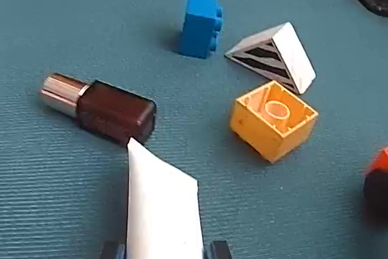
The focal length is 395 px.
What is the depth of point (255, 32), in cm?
28.6
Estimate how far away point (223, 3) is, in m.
0.316
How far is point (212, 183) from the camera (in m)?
0.182
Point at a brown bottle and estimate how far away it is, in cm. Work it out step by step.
Position in the image: (106, 109)
Edges: (88, 131), (106, 82)
Size in the image = √((106 − 88)² + (131 − 82)²) = 52 px
Physical size ≈ 2.6 cm
Distance from the camera = focal length × physical size ÷ size in the image = 395 × 2.6 ÷ 52 = 19.8 cm
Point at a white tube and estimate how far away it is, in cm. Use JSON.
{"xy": [162, 227], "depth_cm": 11.5}
